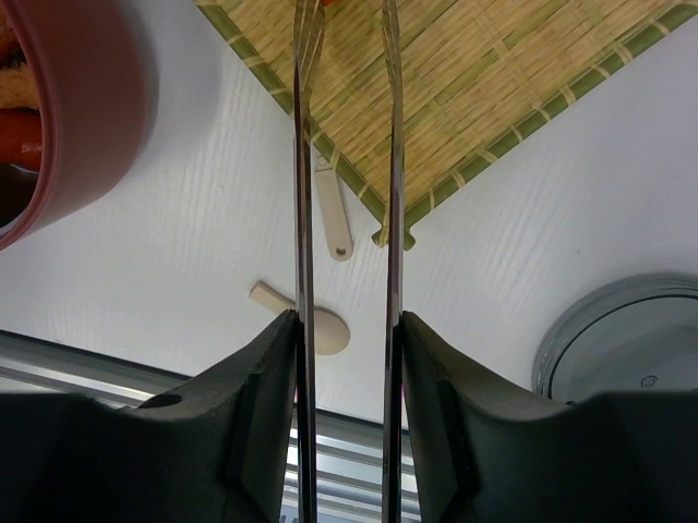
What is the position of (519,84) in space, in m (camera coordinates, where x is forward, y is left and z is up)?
(0.221, -0.087, 0.095)

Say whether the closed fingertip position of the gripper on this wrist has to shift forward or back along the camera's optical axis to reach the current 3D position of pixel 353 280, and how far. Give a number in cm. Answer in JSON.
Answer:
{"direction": "forward", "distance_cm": 13.0}

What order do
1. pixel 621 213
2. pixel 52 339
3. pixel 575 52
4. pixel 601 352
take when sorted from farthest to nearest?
pixel 52 339
pixel 601 352
pixel 621 213
pixel 575 52

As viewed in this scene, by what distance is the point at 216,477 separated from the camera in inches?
2.41

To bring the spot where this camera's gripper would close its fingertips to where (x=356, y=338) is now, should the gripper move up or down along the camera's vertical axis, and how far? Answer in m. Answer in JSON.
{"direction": "down", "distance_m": 0.031}

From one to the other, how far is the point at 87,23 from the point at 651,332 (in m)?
0.355

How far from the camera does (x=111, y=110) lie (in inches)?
7.44

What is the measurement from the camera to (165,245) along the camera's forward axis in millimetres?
273

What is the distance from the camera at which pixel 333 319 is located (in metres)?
0.289

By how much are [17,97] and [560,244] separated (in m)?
0.309

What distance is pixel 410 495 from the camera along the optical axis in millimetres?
359

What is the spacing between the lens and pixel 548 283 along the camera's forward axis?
0.902 feet

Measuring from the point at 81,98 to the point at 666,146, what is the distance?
0.292m

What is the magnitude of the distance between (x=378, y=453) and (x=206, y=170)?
0.822 feet

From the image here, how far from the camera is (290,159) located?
24.7cm

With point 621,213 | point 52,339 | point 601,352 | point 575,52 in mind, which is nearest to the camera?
point 575,52

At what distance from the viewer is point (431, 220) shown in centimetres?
26.0

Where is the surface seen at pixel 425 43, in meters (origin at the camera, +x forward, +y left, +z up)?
(0.216, -0.037, 0.114)

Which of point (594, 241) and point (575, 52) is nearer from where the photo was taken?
point (575, 52)

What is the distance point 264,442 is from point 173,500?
0.130 feet

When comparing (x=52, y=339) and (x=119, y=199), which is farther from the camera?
(x=52, y=339)

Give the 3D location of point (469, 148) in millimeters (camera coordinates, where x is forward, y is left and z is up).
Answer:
(232, -63, 64)

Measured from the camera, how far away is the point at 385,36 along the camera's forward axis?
214 millimetres

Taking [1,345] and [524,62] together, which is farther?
[1,345]

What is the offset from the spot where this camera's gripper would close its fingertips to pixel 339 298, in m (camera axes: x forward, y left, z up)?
(0.135, 0.007, -0.002)

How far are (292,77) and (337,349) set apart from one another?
17.5 centimetres

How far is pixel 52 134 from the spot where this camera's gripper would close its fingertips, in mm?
128
